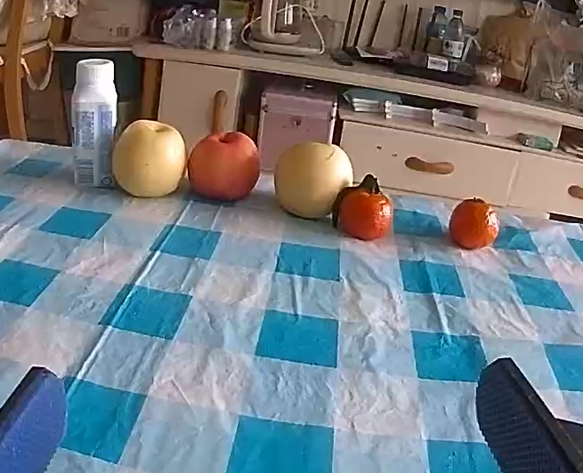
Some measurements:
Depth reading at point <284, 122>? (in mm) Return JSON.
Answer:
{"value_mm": 1549}
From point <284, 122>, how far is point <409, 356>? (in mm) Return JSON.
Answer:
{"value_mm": 1245}
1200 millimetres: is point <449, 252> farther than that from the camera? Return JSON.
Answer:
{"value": false}
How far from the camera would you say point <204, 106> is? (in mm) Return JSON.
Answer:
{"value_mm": 1589}
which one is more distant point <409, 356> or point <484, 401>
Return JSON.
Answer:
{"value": "point <409, 356>"}
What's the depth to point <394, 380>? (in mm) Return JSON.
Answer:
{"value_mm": 355}
